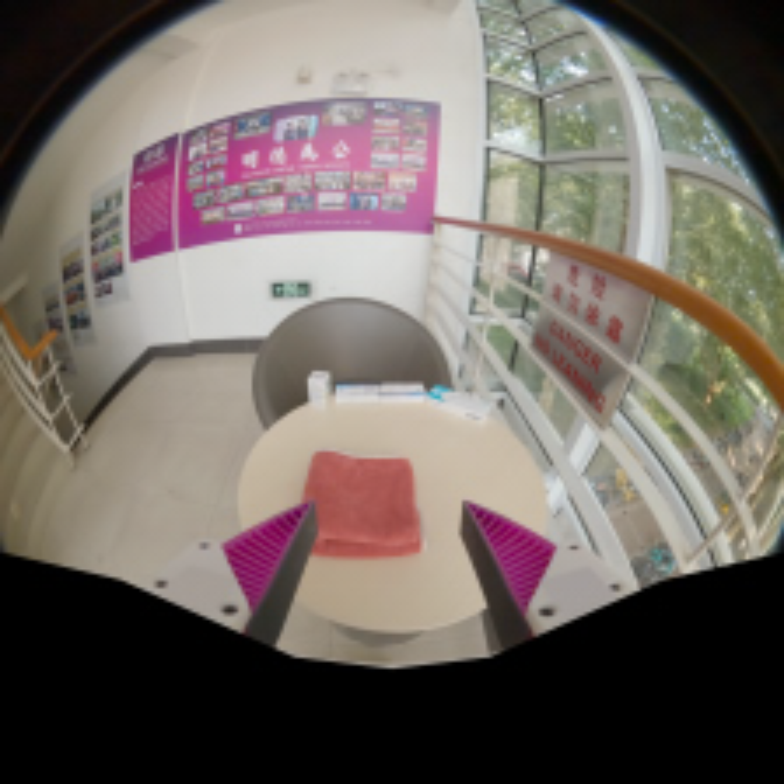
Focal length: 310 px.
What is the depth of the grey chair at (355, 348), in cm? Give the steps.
Actual span ≈ 75.3 cm
Edges: (254, 372), (428, 331)
Span in the image = √((428 − 254)² + (372 − 331)²) = 179 px
Distance = focal length × actual span / span in the image = 310 × 75.3 / 179 = 130.4 cm
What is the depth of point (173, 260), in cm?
202.7
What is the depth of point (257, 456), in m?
0.571
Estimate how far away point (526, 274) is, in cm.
250.9
